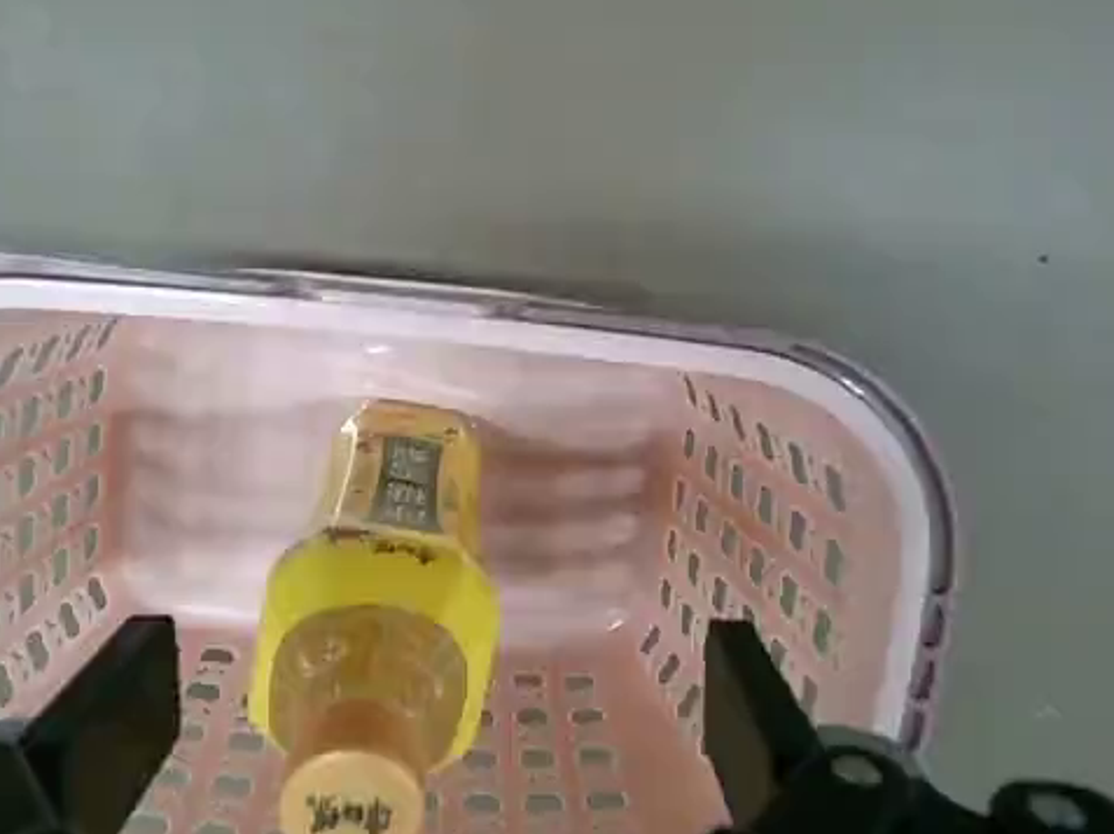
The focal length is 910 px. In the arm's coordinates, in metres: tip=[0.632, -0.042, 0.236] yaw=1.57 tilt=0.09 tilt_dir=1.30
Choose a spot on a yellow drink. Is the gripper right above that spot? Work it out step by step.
Yellow drink: at (374, 631)
Going straight down, the gripper lands at: (439, 375)
Gap right in the picture ≈ -0.016 m
Gap up in the picture ≈ -0.027 m
Picture right, in the arm's axes = (cos(yaw), sin(yaw)) = (cos(1.57), sin(1.57)) = (0.001, 1.000)
Picture up, in the arm's axes = (-sin(yaw), cos(yaw)) = (-1.000, 0.001)
Move = gap right · picture right + gap up · picture up = -0.016 · (0.001, 1.000) + (-0.027) · (-1.000, 0.001) = (0.027, -0.016) m
Goal = tip + move = (0.632, -0.042) + (0.027, -0.016) = (0.659, -0.058) m
Distance to move = √(0.027² + (-0.016)²) = 0.031 m
Lined up (within 0.02 m)? 0.031 ≥ 0.02, so no
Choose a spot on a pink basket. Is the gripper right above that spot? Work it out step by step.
Pink basket: at (792, 536)
Going straight down, the gripper lands at: (439, 375)
Gap right in the picture ≈ 0.111 m
Gap up in the picture ≈ -0.033 m
Picture right, in the arm's axes = (cos(yaw), sin(yaw)) = (cos(1.57), sin(1.57)) = (0.001, 1.000)
Picture up, in the arm's axes = (-sin(yaw), cos(yaw)) = (-1.000, 0.001)
Move = gap right · picture right + gap up · picture up = 0.111 · (0.001, 1.000) + (-0.033) · (-1.000, 0.001) = (0.033, 0.111) m
Goal = tip + move = (0.632, -0.042) + (0.033, 0.111) = (0.665, 0.069) m
Distance to move = √(0.033² + 0.111²) = 0.116 m
Lined up (within 0.02 m)? 0.116 ≥ 0.02, so no
